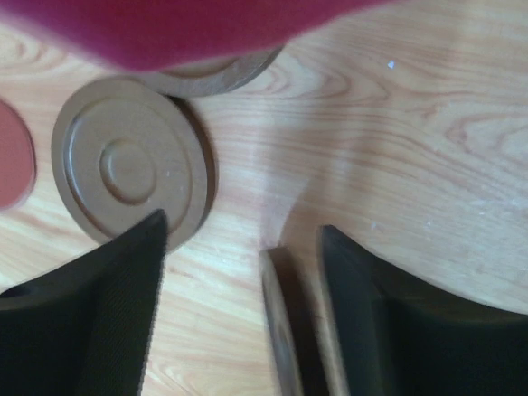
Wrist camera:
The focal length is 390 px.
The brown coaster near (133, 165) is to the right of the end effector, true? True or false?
false
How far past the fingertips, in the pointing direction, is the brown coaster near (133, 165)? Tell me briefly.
About 73 mm.
